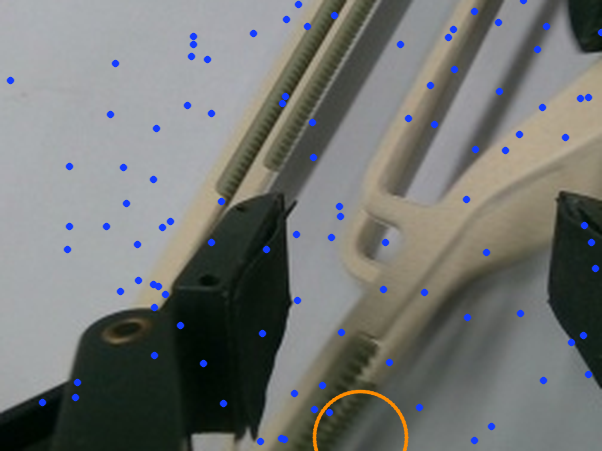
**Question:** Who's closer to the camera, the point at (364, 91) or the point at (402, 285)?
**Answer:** The point at (402, 285)

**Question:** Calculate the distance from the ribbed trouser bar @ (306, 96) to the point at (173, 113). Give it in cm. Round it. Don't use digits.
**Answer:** Six centimetres

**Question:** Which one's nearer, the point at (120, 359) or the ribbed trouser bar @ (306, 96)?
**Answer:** The point at (120, 359)

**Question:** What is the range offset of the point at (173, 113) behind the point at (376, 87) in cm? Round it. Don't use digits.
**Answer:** Four centimetres

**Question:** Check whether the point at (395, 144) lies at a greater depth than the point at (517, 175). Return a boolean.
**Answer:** True

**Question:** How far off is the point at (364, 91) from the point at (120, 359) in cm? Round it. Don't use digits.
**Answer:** Thirteen centimetres

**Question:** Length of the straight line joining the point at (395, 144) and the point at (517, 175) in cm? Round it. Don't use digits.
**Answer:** Seven centimetres

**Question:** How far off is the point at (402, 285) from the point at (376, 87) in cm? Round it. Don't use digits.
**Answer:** Nine centimetres

